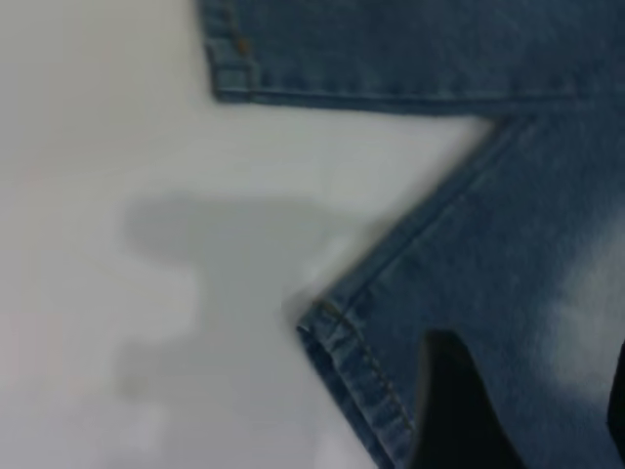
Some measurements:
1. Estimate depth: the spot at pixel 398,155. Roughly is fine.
The spot at pixel 398,155 sits 29 cm from the camera.
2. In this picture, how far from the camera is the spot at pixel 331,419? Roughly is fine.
Relative to the camera, the spot at pixel 331,419 sits at a depth of 29 cm.
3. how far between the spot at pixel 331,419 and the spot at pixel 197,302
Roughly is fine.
The distance of the spot at pixel 331,419 from the spot at pixel 197,302 is about 9 cm.
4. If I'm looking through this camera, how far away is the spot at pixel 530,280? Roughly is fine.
The spot at pixel 530,280 lies at roughly 29 cm from the camera.
